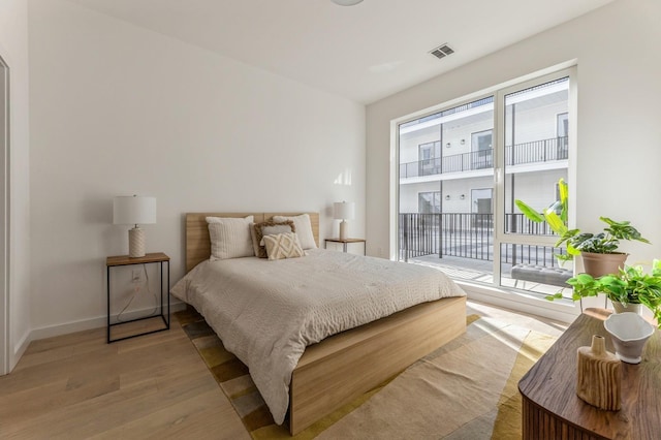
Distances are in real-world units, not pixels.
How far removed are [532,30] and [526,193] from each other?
1.63 m

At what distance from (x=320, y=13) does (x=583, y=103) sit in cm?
253

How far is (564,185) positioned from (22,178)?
4614 mm

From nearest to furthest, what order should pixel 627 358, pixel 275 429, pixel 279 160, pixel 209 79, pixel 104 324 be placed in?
pixel 627 358 → pixel 275 429 → pixel 104 324 → pixel 209 79 → pixel 279 160

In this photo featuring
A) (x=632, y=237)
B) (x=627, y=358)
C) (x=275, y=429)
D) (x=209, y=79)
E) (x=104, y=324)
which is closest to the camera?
(x=627, y=358)

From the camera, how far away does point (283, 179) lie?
3.74 meters

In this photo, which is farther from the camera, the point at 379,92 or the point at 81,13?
the point at 379,92

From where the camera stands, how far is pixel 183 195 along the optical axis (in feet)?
9.76

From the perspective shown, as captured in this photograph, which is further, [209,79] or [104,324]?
[209,79]

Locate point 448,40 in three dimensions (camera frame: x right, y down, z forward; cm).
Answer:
(122, -184, 295)

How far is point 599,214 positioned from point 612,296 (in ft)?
5.72

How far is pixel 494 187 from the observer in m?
3.35

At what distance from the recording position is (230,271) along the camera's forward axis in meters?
2.38

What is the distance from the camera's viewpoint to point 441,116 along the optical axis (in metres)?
3.98

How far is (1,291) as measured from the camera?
178cm

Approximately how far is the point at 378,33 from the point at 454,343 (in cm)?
292

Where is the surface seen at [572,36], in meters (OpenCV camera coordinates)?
(2.27, -1.72, 2.68)

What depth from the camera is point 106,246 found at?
2584mm

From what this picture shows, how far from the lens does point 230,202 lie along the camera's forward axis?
130 inches

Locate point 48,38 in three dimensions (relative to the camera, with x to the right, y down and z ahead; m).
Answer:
(-2.31, -1.48, 2.34)

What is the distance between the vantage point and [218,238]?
2.91 m

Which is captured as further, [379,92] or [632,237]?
[379,92]

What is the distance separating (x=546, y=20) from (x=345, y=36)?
188 centimetres
